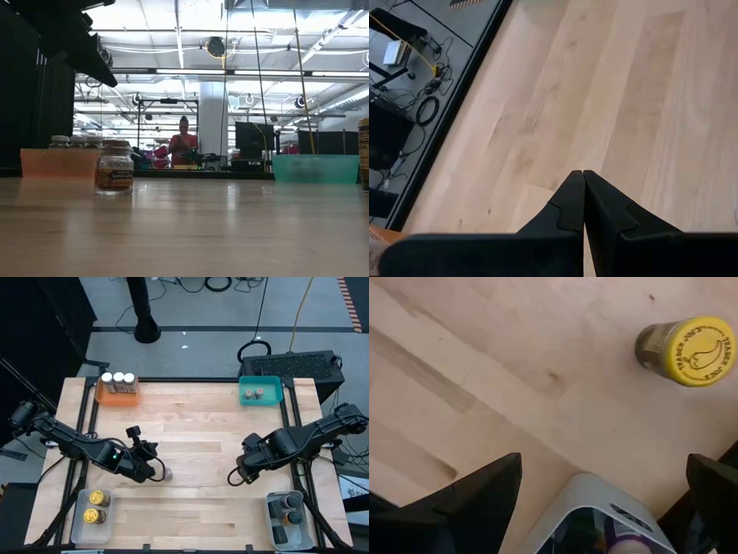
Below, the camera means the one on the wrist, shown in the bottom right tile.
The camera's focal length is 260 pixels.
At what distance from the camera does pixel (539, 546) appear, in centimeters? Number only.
25.8

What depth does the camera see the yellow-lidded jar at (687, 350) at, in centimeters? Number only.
17.1

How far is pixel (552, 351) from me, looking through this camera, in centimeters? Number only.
28.1

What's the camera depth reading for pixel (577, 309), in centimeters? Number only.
26.8

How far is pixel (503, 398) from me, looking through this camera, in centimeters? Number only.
30.0

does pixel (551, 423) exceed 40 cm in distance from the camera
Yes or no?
no

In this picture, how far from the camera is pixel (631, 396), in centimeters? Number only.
28.9

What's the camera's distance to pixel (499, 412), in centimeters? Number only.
30.5

